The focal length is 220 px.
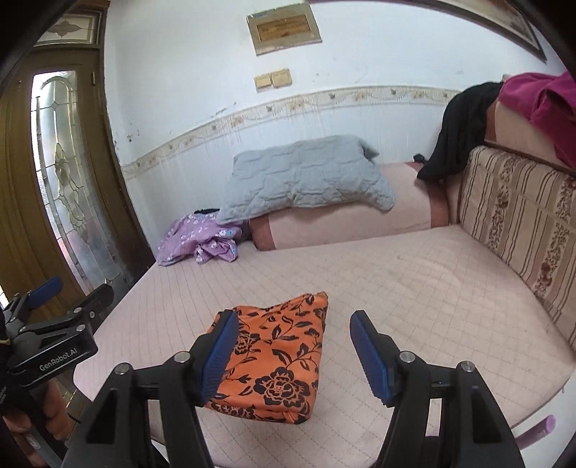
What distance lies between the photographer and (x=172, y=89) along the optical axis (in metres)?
0.753

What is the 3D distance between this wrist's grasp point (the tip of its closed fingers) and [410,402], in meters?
0.087

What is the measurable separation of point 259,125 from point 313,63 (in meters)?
0.367

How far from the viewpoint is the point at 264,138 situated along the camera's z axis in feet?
2.826

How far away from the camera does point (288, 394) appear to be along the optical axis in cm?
26.3

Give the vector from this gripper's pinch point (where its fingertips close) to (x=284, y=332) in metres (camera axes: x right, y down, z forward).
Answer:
(-0.013, 0.112, 0.265)

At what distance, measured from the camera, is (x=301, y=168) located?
0.687m

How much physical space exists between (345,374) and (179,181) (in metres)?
1.130

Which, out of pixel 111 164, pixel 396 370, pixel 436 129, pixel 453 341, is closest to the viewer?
pixel 396 370

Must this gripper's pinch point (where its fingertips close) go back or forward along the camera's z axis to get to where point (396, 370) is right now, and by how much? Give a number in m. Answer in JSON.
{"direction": "back", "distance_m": 0.060}

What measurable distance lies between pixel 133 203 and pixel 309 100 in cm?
117.1

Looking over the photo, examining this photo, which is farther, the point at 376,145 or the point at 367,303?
the point at 376,145

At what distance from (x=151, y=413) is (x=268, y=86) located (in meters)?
1.139

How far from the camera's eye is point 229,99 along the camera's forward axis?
77.8cm

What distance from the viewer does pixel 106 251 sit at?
916 mm

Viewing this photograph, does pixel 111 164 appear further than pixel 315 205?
Yes

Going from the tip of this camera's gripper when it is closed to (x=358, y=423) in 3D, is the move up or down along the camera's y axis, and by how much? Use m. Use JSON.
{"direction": "down", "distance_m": 0.245}

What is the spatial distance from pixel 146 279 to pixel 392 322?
0.864m

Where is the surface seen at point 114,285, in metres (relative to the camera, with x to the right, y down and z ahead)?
(-1.021, 0.188, 0.967)

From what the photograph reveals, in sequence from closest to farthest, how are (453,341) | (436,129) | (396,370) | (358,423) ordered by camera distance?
(396,370), (358,423), (453,341), (436,129)

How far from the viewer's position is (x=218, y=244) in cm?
75.7

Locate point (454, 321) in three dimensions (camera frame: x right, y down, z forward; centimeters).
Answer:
(38.5, 16.1, 39.9)

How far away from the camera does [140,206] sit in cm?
112.7

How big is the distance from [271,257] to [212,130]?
661mm

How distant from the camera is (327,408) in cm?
30.8

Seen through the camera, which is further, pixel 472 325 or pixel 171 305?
pixel 171 305

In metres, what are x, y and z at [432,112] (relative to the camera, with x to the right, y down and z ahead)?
(0.613, -0.608, 0.666)
